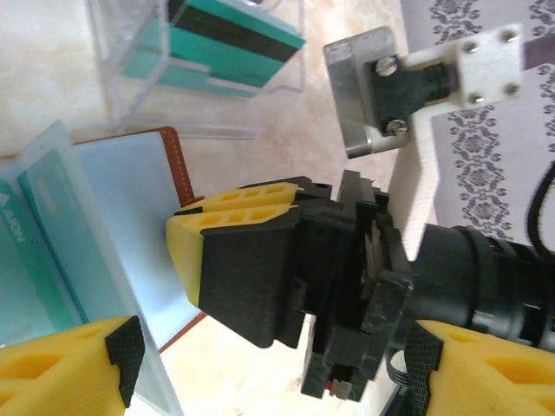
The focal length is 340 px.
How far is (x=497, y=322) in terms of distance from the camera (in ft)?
0.402

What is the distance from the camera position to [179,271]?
14.8 centimetres

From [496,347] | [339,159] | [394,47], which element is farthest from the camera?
[339,159]

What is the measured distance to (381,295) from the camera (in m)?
0.101

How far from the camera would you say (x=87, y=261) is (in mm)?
115

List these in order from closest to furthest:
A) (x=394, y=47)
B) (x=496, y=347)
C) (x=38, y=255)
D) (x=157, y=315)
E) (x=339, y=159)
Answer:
(x=496, y=347) < (x=394, y=47) < (x=38, y=255) < (x=157, y=315) < (x=339, y=159)

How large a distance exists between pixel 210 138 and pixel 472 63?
0.148 m

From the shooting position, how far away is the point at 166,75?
0.159 meters

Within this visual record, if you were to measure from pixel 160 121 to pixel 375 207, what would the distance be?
120 mm

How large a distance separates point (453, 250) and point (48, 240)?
0.155 m

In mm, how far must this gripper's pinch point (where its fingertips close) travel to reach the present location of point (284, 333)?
53

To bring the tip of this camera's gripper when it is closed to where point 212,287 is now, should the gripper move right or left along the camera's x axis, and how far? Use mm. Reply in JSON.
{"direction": "left", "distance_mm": 25}

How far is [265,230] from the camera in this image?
0.406 ft

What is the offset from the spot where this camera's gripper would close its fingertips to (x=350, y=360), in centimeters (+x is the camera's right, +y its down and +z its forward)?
(2.5, 1.6, 1.9)

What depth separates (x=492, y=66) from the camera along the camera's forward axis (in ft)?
0.305

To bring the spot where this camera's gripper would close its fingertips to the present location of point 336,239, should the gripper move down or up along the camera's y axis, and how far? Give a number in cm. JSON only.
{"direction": "up", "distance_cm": 2.4}

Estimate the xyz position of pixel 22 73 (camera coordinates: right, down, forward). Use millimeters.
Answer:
(-100, -55, 135)

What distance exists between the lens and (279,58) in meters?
0.202

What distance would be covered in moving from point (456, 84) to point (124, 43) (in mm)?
151

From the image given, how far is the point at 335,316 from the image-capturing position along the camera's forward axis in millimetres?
115

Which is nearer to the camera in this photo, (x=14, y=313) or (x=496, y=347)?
(x=496, y=347)

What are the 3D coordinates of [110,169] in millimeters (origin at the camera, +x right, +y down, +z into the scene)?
(-66, -17, 140)

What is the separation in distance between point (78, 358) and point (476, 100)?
0.119 meters

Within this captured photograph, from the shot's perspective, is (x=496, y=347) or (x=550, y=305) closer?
(x=496, y=347)

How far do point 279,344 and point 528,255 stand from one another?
6.32 inches

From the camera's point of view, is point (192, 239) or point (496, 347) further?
point (192, 239)

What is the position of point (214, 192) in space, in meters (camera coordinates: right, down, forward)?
(-0.035, -0.011, 0.208)
